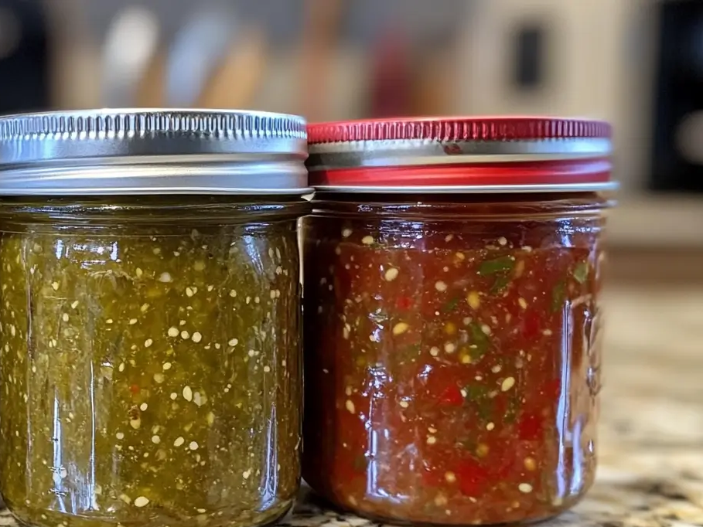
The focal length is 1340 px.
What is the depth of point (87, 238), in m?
0.306
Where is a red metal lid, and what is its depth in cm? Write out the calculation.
Position in the image: (461, 154)
Edges: (308, 159), (609, 154)
Apparent span = sqrt((609 - 308)**2 + (159 - 154)**2) = 301 px
Actual span ~ 7.1 cm
Depth = focal length * actual span / apparent span = 1340 * 7.1 / 301 = 31.6 cm
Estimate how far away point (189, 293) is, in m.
0.305
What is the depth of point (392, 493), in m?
0.330
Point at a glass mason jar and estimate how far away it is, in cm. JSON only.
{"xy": [148, 322], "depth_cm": 30.5}
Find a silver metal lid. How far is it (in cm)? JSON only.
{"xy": [145, 151], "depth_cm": 30.0}
